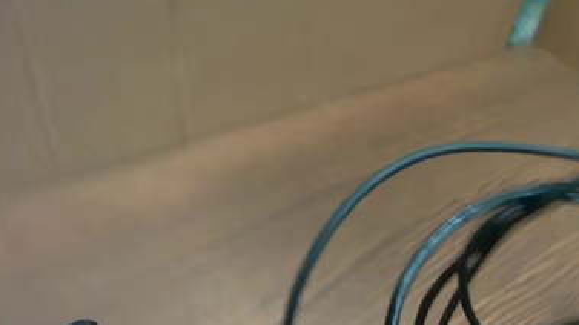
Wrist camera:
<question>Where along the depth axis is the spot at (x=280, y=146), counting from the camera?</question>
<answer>64.6 cm</answer>
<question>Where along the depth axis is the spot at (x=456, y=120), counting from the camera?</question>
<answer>73.2 cm</answer>
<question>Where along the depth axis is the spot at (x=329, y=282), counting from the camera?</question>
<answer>49.0 cm</answer>
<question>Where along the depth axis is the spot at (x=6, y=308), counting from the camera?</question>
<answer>44.7 cm</answer>
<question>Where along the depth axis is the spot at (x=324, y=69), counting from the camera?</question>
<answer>71.7 cm</answer>
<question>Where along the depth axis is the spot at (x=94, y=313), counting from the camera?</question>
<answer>44.9 cm</answer>
